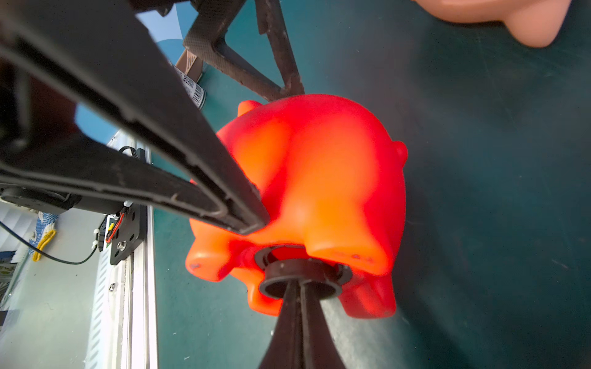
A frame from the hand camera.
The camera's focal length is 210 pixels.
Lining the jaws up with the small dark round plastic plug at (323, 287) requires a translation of 1.3 cm right and 0.4 cm up.
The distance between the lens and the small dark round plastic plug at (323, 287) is 9.4 cm.
